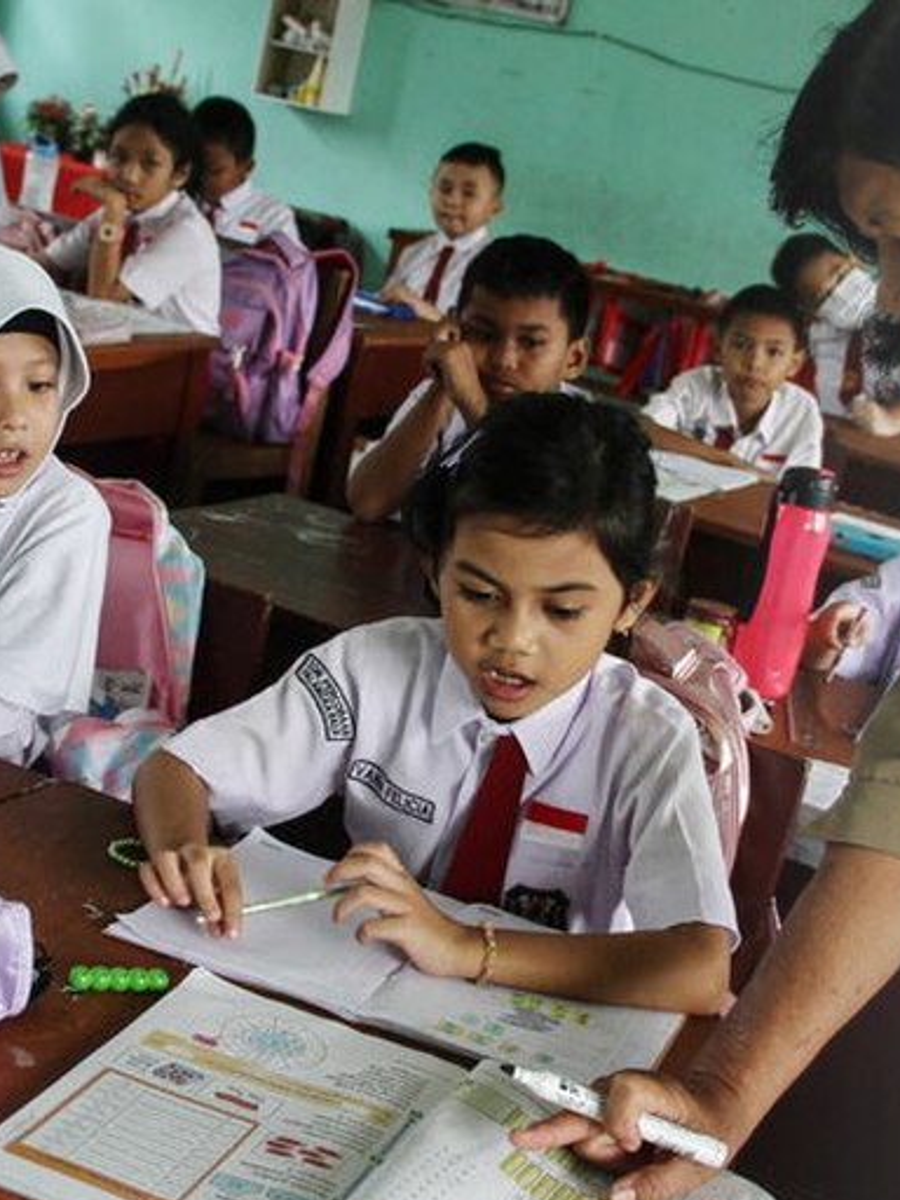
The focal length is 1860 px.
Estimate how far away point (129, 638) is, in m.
1.76
